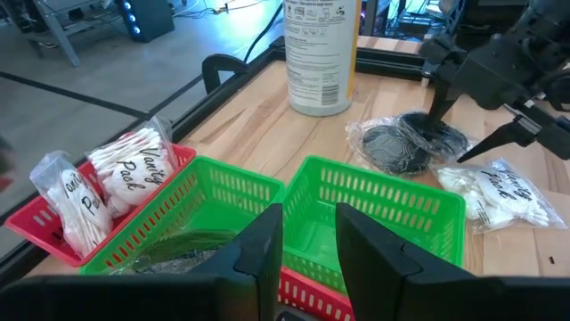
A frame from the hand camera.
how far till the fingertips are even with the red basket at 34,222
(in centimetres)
Roughly 14.8 cm ahead of the tips.

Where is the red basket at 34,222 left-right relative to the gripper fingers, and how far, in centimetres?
Approximately 26.1 cm left.

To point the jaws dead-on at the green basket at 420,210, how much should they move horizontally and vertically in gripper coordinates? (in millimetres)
It's 119 mm right and 83 mm down.

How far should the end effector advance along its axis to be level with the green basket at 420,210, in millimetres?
150 mm or so.

